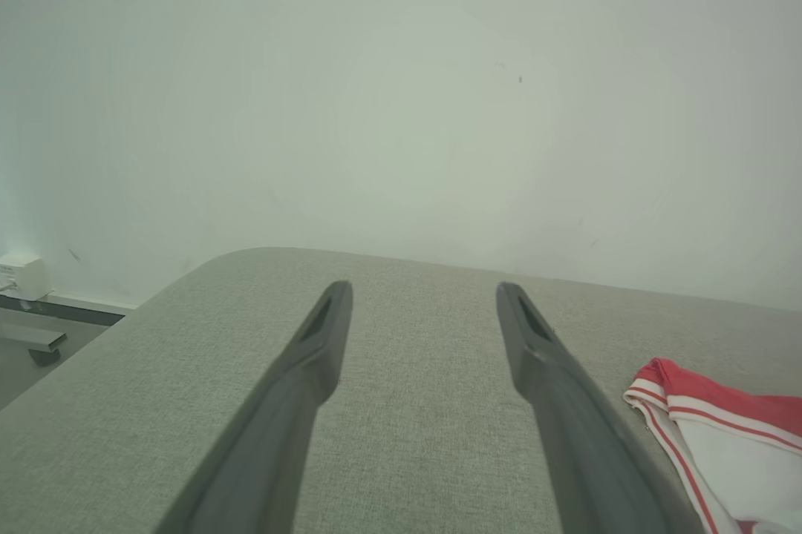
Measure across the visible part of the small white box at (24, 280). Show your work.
True size ≈ 11.7 cm
Edge pixels: (14, 252), (31, 300)
Size in the image = √((31 − 14)² + (300 − 252)²) = 51 px
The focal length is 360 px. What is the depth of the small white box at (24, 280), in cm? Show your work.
Distance from the camera = focal length × true size ÷ size in the image = 360 × 11.7 ÷ 51 = 82.6 cm
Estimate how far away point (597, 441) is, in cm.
6.3
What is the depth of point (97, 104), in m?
0.620
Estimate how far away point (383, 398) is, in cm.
26.5
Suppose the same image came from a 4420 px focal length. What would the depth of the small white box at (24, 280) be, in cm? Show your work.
Distance from the camera = focal length × true size ÷ size in the image = 4420 × 11.7 ÷ 51 = 1014.0 cm
